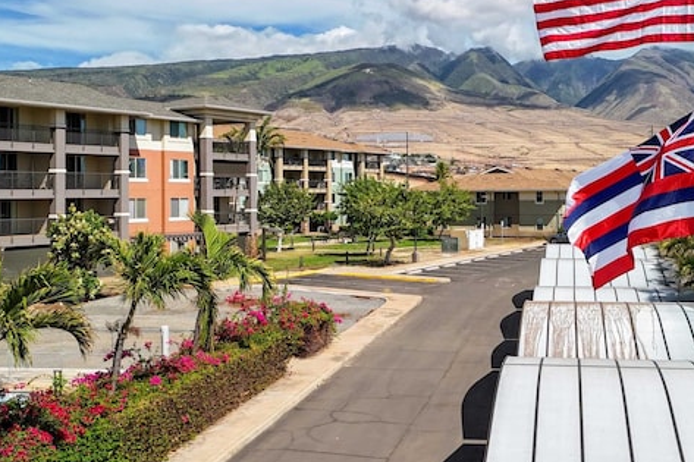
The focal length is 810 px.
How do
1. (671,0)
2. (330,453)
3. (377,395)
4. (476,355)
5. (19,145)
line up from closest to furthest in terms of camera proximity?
(671,0) → (330,453) → (377,395) → (476,355) → (19,145)

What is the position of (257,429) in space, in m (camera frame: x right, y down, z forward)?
(-2.29, 5.08, 21.10)

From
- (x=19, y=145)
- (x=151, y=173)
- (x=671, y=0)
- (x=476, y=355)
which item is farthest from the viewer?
(x=151, y=173)

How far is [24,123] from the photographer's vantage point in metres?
48.9

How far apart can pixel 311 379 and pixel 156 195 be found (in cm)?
3328

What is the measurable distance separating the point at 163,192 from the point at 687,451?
48336mm

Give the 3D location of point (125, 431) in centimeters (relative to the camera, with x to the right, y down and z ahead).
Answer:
(-458, 415, 1706)

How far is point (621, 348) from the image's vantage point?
70.3ft

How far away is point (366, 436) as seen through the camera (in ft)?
68.2

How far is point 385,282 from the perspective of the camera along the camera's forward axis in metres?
51.6

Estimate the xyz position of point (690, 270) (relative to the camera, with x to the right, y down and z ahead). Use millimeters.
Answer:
(11909, 1373, 28090)

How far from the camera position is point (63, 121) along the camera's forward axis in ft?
164

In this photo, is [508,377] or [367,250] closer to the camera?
[508,377]

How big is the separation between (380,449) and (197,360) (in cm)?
547

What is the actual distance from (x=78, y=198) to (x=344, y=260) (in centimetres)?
2131

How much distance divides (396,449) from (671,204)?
11192 millimetres

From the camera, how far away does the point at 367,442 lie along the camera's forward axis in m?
20.3

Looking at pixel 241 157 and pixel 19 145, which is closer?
pixel 19 145

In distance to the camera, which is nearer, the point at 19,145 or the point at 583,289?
the point at 583,289

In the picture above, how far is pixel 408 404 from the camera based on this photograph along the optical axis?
23.7 metres

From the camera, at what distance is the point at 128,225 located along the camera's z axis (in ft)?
178

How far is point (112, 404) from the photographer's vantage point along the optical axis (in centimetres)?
1764

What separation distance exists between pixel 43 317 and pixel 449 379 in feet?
51.1
